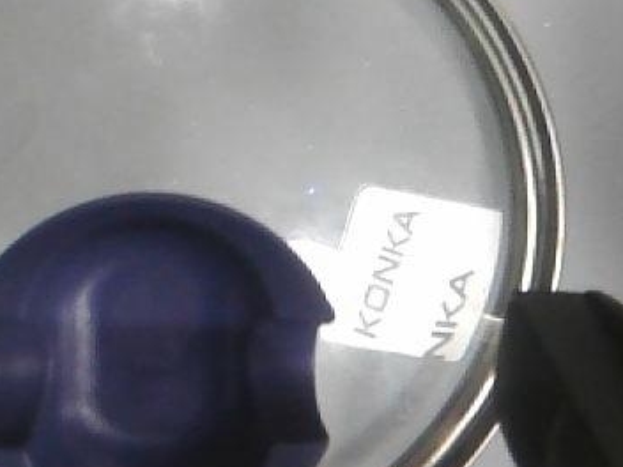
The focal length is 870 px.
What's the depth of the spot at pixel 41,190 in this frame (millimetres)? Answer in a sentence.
I'd estimate 182 mm.
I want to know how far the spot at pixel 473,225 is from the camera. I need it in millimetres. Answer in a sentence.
It's roughly 204 mm from the lens.
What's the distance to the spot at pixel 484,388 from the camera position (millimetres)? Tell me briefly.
Close to 213 mm.
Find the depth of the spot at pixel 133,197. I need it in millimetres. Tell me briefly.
Roughly 127 mm from the viewpoint.
